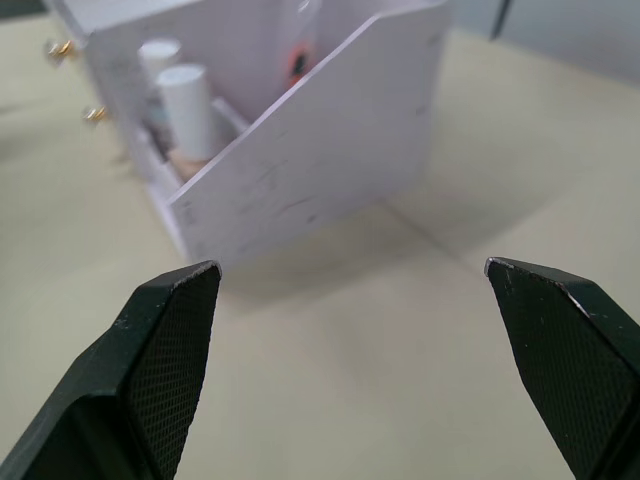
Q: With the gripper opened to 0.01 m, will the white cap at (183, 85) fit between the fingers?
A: No.
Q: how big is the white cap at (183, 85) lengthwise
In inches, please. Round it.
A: close to 2 in
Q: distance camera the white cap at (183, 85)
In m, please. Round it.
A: Roughly 0.19 m from the viewpoint.
